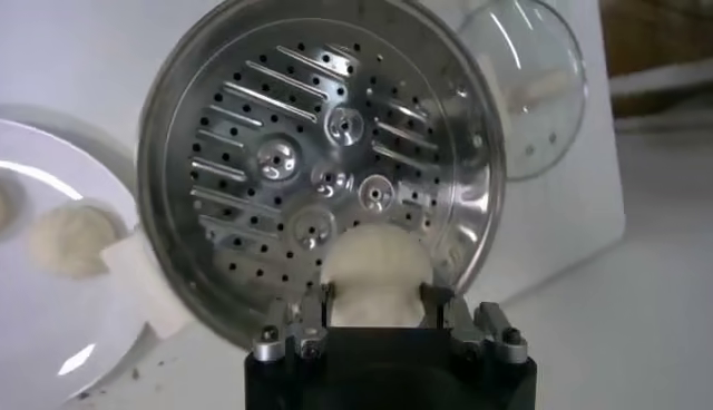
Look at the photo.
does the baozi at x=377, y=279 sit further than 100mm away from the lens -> Yes.
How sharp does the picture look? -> Somewhat soft and blurry
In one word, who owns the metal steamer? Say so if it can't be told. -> Unknown
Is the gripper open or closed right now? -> Closed around a pale object
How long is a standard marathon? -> A standard marathon is about 42.2 kilometres long.
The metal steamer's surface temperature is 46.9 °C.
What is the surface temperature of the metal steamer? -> The metal steamer's surface temperature is 46.9 °C.
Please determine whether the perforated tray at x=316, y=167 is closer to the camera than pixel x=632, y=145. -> Yes.
